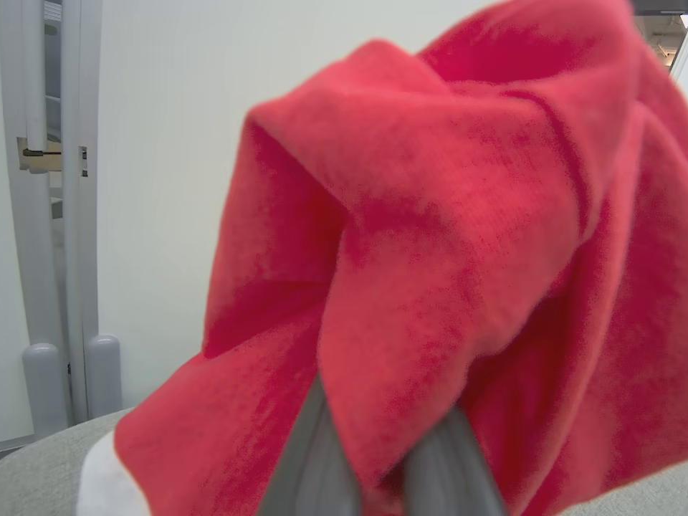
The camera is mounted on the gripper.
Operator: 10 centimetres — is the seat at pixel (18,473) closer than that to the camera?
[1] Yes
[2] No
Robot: [2] No
